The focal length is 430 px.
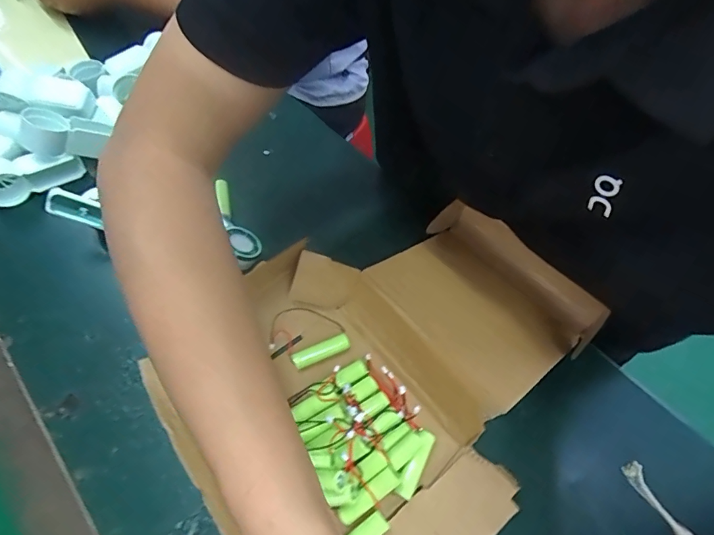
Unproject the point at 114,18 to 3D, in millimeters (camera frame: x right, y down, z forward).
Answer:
(-334, -343, 595)

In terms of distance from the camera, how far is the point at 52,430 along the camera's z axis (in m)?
0.333

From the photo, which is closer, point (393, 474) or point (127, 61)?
point (393, 474)

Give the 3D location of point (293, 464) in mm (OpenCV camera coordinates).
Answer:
(-30, 94, 206)

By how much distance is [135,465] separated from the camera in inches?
12.68

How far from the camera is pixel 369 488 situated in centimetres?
30.1

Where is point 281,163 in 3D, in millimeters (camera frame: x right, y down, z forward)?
(-86, -118, 492)

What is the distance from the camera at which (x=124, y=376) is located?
1.176ft

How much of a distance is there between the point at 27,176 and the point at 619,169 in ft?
1.670

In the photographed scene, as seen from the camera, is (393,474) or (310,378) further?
(310,378)

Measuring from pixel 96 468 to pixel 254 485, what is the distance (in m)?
0.199

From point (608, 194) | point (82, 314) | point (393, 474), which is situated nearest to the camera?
point (608, 194)

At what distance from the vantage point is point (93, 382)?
0.354m

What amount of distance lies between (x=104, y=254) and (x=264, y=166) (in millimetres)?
191

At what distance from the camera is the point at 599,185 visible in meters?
0.208

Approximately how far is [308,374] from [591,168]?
25.8cm

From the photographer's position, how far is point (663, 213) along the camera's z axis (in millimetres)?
190

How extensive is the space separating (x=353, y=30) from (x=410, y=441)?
284mm

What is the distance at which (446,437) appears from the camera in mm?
340

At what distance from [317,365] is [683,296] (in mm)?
257

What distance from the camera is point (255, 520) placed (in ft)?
0.622

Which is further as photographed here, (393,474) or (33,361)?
(33,361)

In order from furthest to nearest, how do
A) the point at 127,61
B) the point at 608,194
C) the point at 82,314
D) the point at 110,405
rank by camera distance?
the point at 127,61 → the point at 82,314 → the point at 110,405 → the point at 608,194
